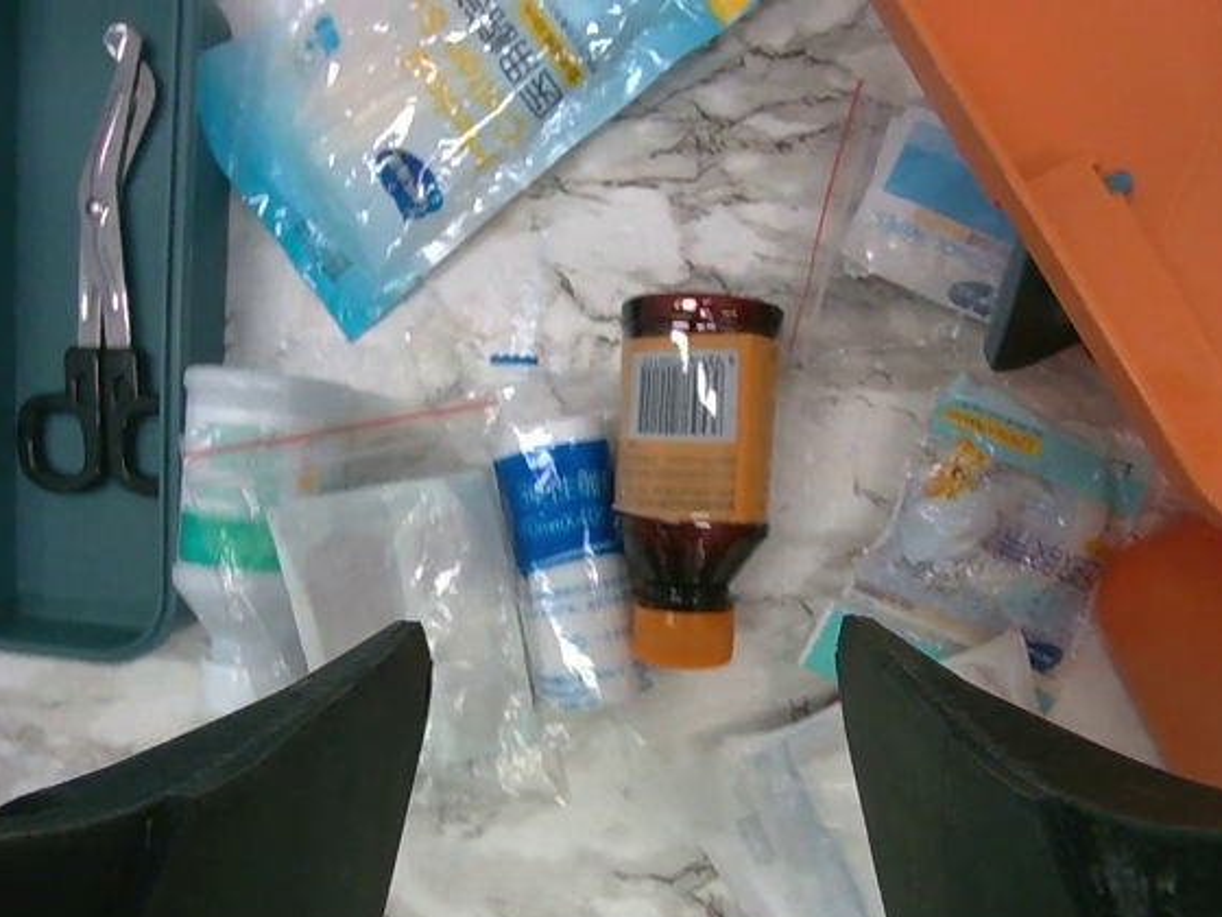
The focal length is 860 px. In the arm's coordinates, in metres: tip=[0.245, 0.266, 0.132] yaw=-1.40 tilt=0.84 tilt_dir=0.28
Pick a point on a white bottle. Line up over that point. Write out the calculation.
White bottle: pixel (550, 459)
Going straight down, the gripper lands at: (680, 590)
Gap right in the picture ≈ -0.037 m
Gap up in the picture ≈ 0.036 m
Picture right, in the arm's axes = (cos(yaw), sin(yaw)) = (cos(-1.40), sin(-1.40)) = (0.170, -0.985)
Picture up, in the arm's axes = (-sin(yaw), cos(yaw)) = (0.985, 0.170)
Move = gap right × picture right + gap up × picture up = -0.037 × (0.170, -0.985) + 0.036 × (0.985, 0.170) = (0.029, 0.043) m
Target = tip + move = (0.245, 0.266) + (0.029, 0.043) = (0.274, 0.309) m
Length of the move = √(0.029² + 0.043²) = 0.052 m
Lined up before the move (within 0.02 m)? 0.052 ≥ 0.02, so no
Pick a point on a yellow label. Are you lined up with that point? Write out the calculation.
Yellow label: pixel (555, 53)
Going straight down, the gripper lands at: (680, 590)
Gap right in the picture ≈ -0.036 m
Gap up in the picture ≈ 0.151 m
Picture right, in the arm's axes = (cos(yaw), sin(yaw)) = (cos(-1.40), sin(-1.40)) = (0.170, -0.985)
Picture up, in the arm's axes = (-sin(yaw), cos(yaw)) = (0.985, 0.170)
Move = gap right × picture right + gap up × picture up = -0.036 × (0.170, -0.985) + 0.151 × (0.985, 0.170) = (0.143, 0.061) m
Target = tip + move = (0.245, 0.266) + (0.143, 0.061) = (0.388, 0.327) m
Length of the move = √(0.143² + 0.061²) = 0.155 m
Lined up (within 0.02 m)? 0.155 ≥ 0.02, so no
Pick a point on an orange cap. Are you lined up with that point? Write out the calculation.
Orange cap: pixel (671, 638)
Going straight down, the gripper lands at: (680, 590)
Gap right in the picture ≈ -0.003 m
Gap up in the picture ≈ -0.014 m
Picture right, in the arm's axes = (cos(yaw), sin(yaw)) = (cos(-1.40), sin(-1.40)) = (0.170, -0.985)
Picture up, in the arm's axes = (-sin(yaw), cos(yaw)) = (0.985, 0.170)
Move = gap right × picture right + gap up × picture up = -0.003 × (0.170, -0.985) + (-0.014) × (0.985, 0.170) = (-0.014, 0.001) m
Target = tip + move = (0.245, 0.266) + (-0.014, 0.001) = (0.231, 0.267) m
Length of the move = √((-0.014)² + 0.001²) = 0.014 m
Lined up (within 0.02 m)? 0.014 < 0.02, so yes
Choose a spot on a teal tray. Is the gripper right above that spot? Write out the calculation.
Teal tray: pixel (64, 573)
Going straight down, the gripper lands at: (680, 590)
Gap right in the picture ≈ -0.212 m
Gap up in the picture ≈ 0.002 m
Picture right, in the arm's axes = (cos(yaw), sin(yaw)) = (cos(-1.40), sin(-1.40)) = (0.170, -0.985)
Picture up, in the arm's axes = (-sin(yaw), cos(yaw)) = (0.985, 0.170)
Move = gap right × picture right + gap up × picture up = -0.212 × (0.170, -0.985) + 0.002 × (0.985, 0.170) = (-0.034, 0.209) m
Target = tip + move = (0.245, 0.266) + (-0.034, 0.209) = (0.211, 0.475) m
Length of the move = √((-0.034)² + 0.209²) = 0.212 m
Lined up (within 0.02 m)? 0.212 ≥ 0.02, so no
